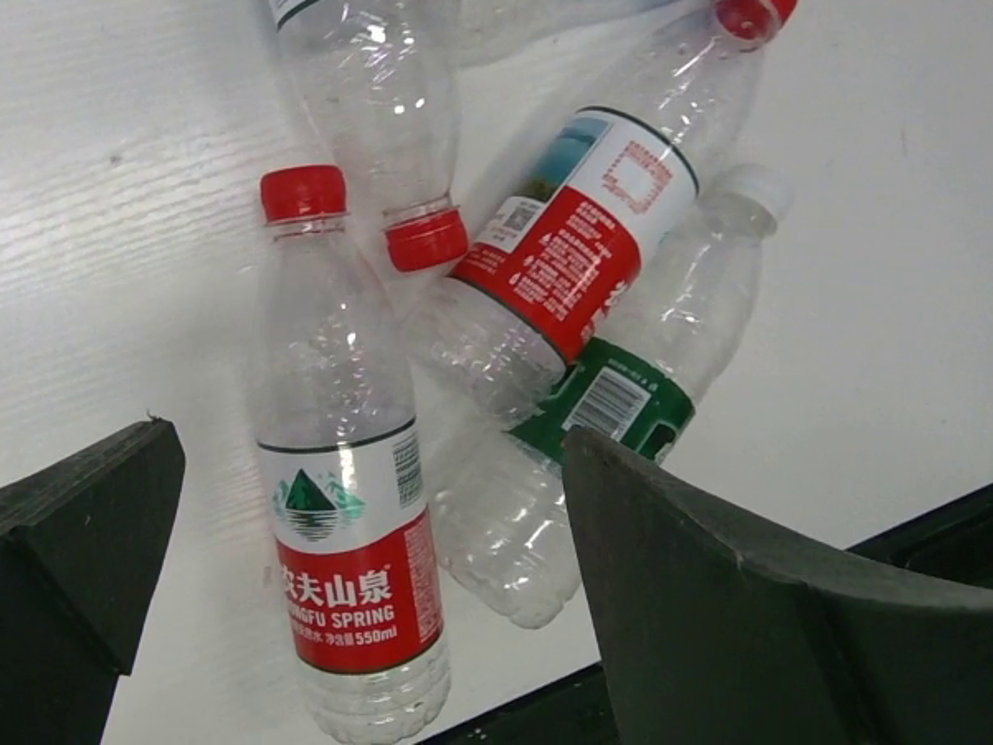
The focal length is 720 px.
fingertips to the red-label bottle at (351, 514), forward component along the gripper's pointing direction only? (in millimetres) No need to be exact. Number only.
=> 39
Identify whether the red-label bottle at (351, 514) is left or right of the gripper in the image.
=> left
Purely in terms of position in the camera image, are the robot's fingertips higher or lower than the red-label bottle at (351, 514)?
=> higher
